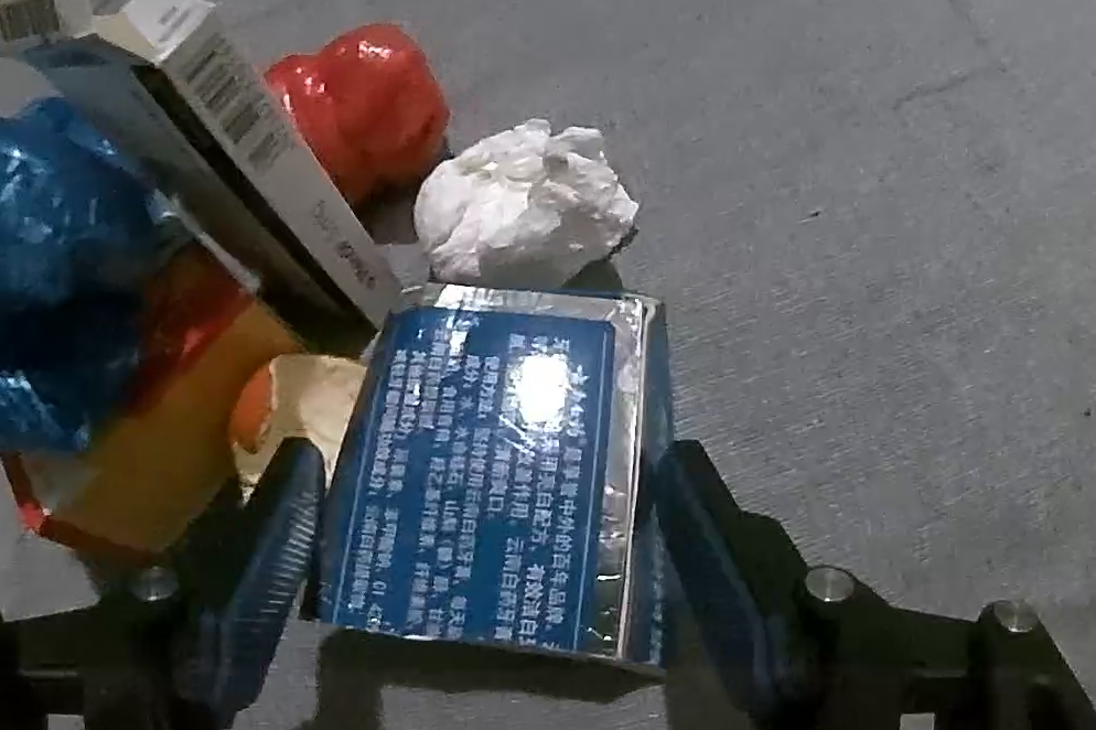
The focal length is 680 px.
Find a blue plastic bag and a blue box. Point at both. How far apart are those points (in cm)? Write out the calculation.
Blue plastic bag: pixel (9, 247), depth ≈ 9.1 cm
Blue box: pixel (486, 506), depth ≈ 10.5 cm
Difference across the image ≈ 8.8 cm
Depth difference = 10.5 - 9.1 = 1.4 cm
Total distance = √(difference across the image² + depth difference²) = √(8.8² + 1.4²) = 8.9 cm
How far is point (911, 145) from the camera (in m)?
0.169
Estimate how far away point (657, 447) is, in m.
0.116
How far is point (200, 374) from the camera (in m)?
0.138
